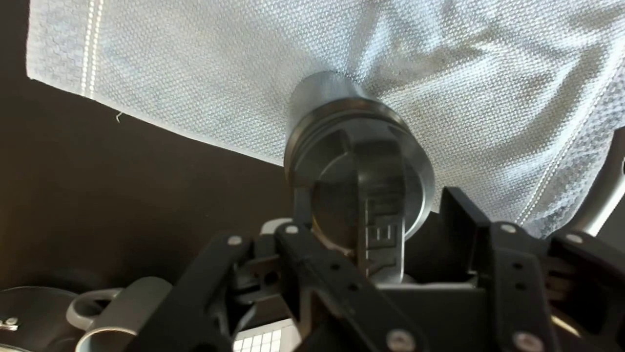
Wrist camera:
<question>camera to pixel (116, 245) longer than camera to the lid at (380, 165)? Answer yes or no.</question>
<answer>Yes</answer>
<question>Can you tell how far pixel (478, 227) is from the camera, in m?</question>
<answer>0.129 meters</answer>
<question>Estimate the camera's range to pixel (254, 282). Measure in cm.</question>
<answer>11.5 centimeters</answer>
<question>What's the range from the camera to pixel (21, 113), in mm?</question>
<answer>401 millimeters</answer>
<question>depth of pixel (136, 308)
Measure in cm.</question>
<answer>41.5 centimeters</answer>
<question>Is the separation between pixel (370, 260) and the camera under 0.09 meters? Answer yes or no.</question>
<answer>No</answer>
